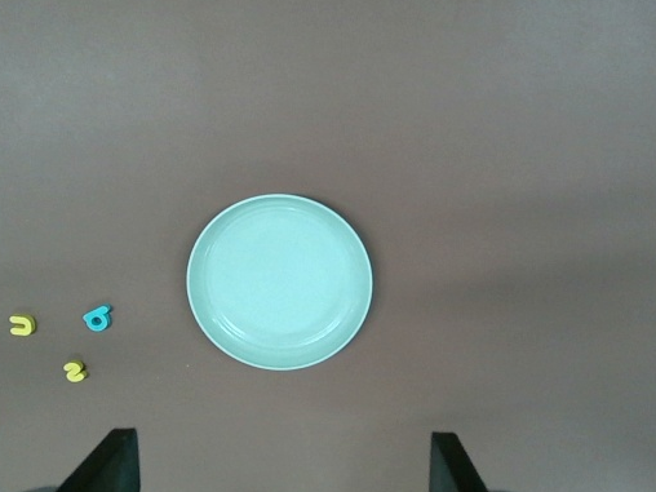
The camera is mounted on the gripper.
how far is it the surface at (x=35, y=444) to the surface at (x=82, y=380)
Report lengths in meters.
0.119
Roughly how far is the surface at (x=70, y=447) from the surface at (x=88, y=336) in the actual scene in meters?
0.158
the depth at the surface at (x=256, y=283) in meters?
0.555
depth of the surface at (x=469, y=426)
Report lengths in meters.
0.607
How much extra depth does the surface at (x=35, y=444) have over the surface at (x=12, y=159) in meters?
0.086
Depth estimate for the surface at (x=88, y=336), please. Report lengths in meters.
0.573
